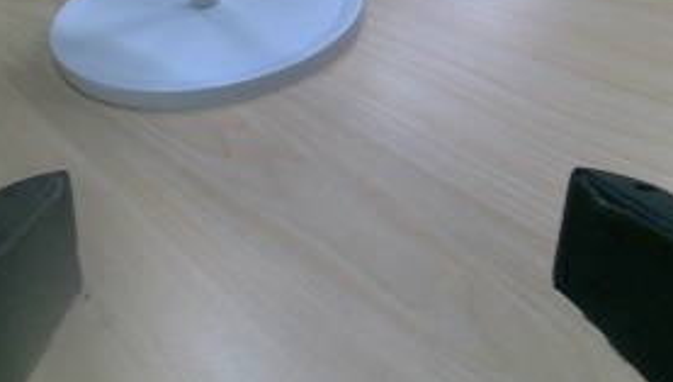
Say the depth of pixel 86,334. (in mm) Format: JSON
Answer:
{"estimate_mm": 184}
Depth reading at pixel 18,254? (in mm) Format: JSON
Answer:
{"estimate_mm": 68}
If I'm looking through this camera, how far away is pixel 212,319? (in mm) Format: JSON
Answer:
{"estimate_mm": 189}
